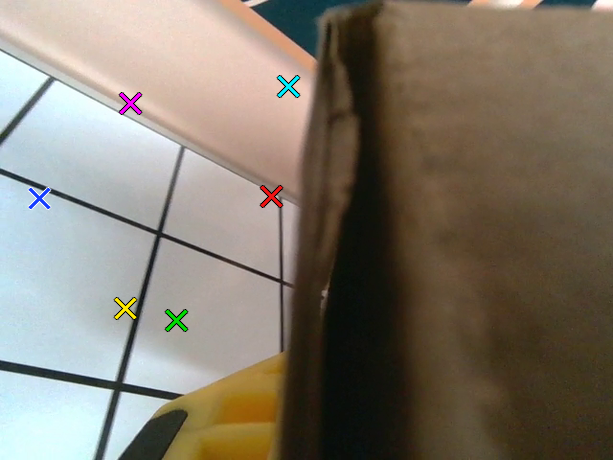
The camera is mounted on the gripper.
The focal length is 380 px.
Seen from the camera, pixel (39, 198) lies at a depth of 0.213 meters.
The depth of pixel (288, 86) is 0.322 meters.
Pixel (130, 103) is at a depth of 0.307 meters.
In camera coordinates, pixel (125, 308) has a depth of 0.209 meters.
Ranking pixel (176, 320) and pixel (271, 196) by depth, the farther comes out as pixel (271, 196).
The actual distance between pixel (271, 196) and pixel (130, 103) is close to 0.141 meters.
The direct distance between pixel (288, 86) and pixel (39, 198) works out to 0.204 meters.
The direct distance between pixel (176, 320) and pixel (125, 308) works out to 0.030 meters.
